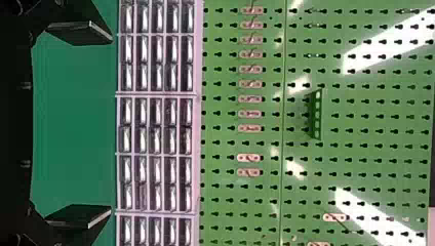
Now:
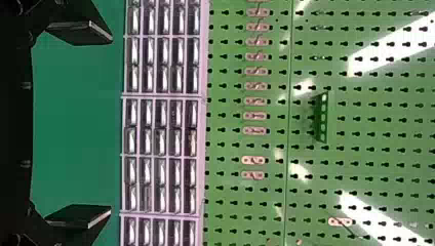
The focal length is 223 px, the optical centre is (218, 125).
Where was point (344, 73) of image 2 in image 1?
[337, 70]
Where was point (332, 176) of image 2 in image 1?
[327, 173]
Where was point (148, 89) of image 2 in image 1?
[142, 88]
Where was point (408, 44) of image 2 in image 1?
[400, 42]
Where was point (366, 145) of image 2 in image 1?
[360, 141]
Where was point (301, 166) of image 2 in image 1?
[295, 163]
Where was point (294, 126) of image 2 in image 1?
[289, 123]
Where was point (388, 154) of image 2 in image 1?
[381, 150]
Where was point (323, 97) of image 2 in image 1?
[317, 95]
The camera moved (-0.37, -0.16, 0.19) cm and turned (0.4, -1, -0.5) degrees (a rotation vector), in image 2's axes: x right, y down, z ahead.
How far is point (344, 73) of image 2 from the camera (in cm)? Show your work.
Same point in image 1: (337, 70)
Lens distortion: small
With the camera's turn undone = (337, 70) rotated by (-0.4, 1, 0.5) degrees = (342, 72)
Disparity in x = 342 - 344 = -2 px, too small to triangulate
Estimated depth ≈ 73.5 cm
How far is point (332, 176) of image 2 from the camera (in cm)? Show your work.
Same point in image 1: (327, 173)
Lens distortion: small
With the camera's turn undone = (327, 173) rotated by (-0.4, 1, 0.5) degrees = (332, 176)
Disparity in x = 332 - 332 = 0 px, too small to triangulate
Estimated depth ≈ 73.7 cm
